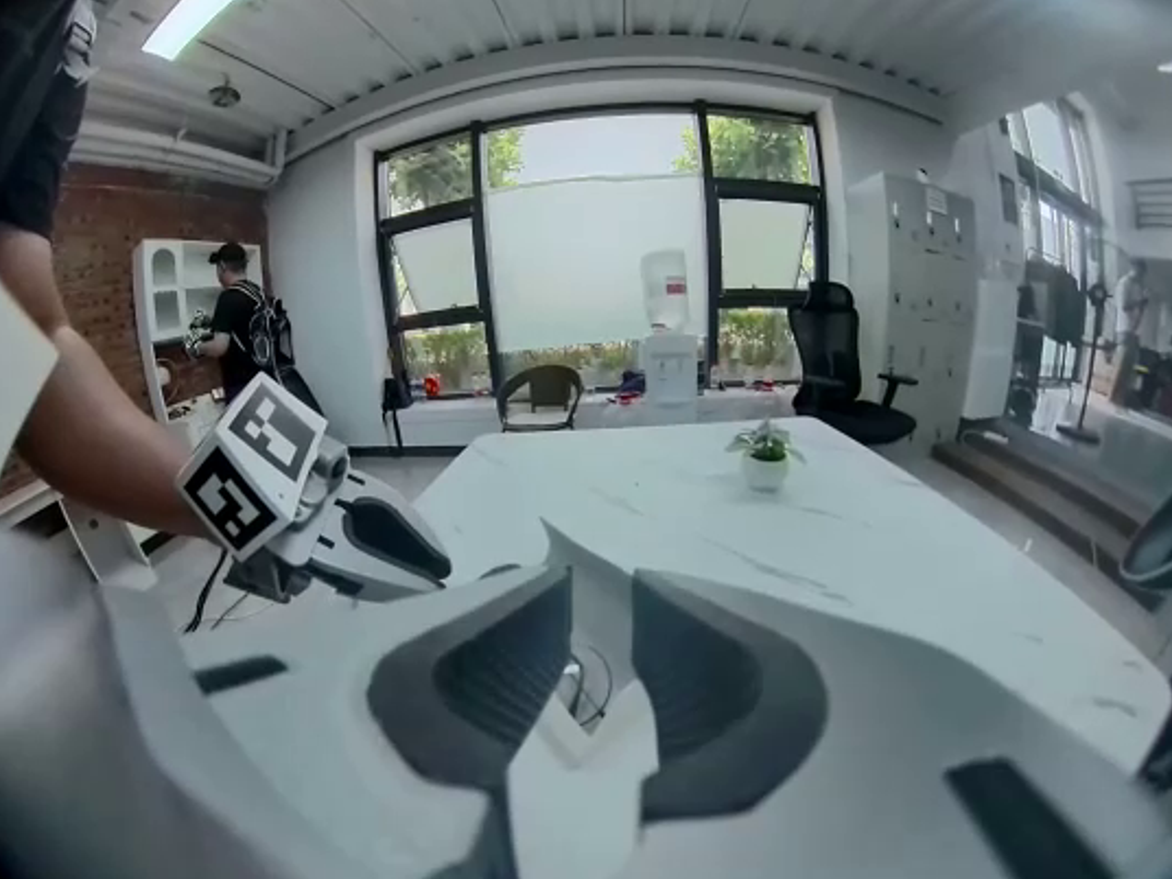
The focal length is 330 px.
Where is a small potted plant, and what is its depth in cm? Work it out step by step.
Position in the image: (766, 447)
Edges: (742, 471), (791, 441)
Apparent size = √((791 − 742)² + (471 − 441)²) = 57 px
Real size ≈ 6.9 cm
Depth = focal length × real size ÷ apparent size = 330 × 6.9 ÷ 57 = 39.9 cm
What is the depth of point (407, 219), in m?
2.169
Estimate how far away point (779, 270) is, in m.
2.291
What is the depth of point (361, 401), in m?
2.283
